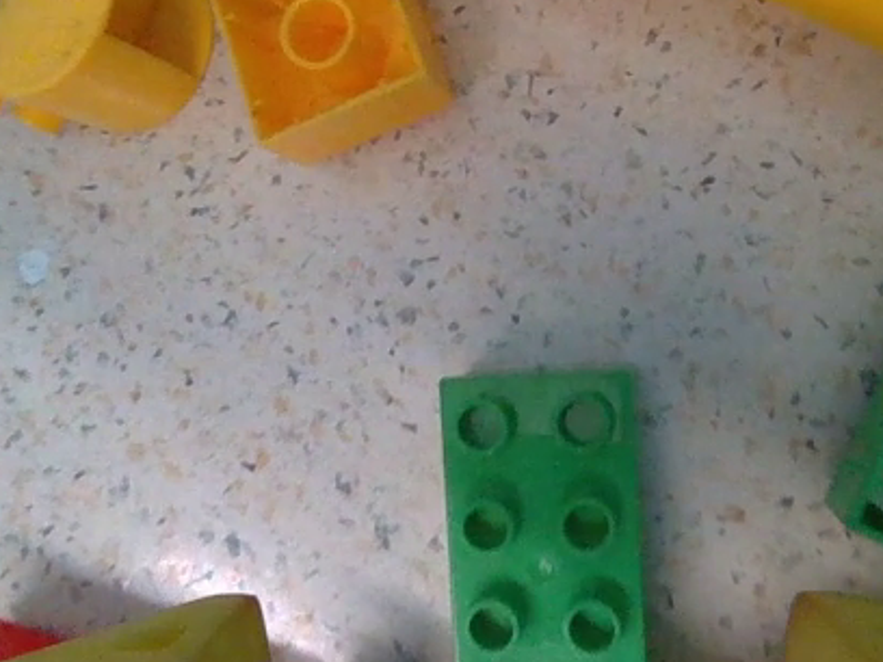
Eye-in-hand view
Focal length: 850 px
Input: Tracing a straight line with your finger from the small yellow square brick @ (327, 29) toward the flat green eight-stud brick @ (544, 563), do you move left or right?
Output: Right.
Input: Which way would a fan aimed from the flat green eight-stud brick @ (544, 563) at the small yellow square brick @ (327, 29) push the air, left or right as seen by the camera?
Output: Left.
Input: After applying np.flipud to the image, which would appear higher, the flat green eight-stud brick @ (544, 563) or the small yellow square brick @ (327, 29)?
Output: The flat green eight-stud brick.
